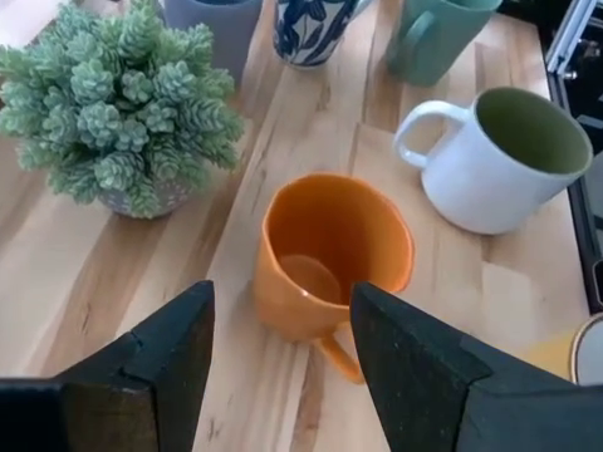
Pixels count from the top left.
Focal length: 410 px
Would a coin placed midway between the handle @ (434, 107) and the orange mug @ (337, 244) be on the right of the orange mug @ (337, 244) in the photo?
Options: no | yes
yes

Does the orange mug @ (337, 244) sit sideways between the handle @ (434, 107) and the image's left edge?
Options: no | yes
yes

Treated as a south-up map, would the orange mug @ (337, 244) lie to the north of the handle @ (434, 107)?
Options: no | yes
yes

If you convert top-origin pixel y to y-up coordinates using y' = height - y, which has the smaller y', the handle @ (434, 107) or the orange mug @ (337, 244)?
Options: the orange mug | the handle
the orange mug

